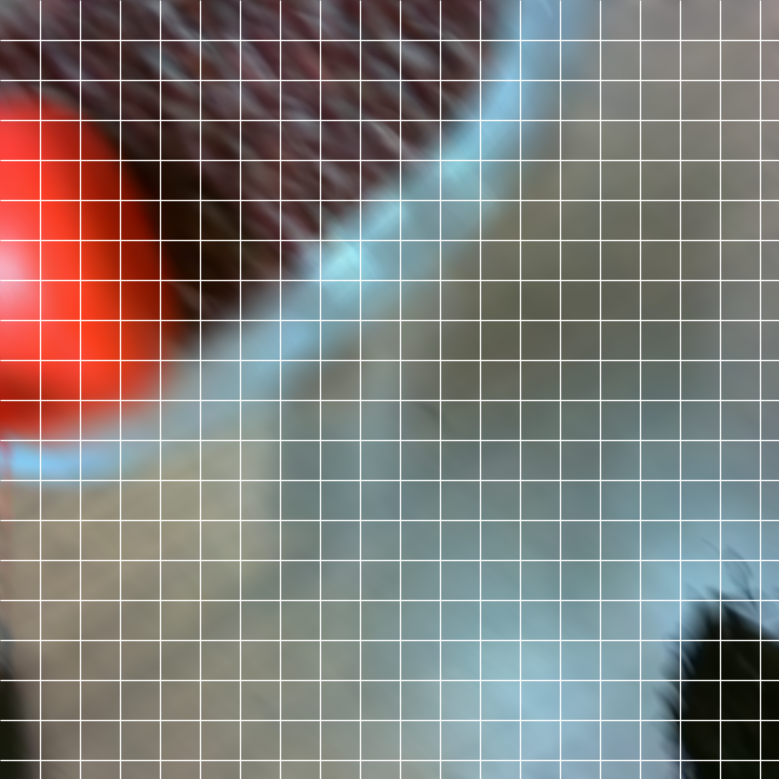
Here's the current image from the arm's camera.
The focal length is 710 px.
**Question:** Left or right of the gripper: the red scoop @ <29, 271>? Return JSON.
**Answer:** {"estimate": "left"}

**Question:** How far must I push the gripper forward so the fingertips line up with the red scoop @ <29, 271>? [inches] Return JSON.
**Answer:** {"estimate_in": 2.3}

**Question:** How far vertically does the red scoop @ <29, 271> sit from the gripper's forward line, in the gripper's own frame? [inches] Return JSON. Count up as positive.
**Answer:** {"up_in": 1.4}

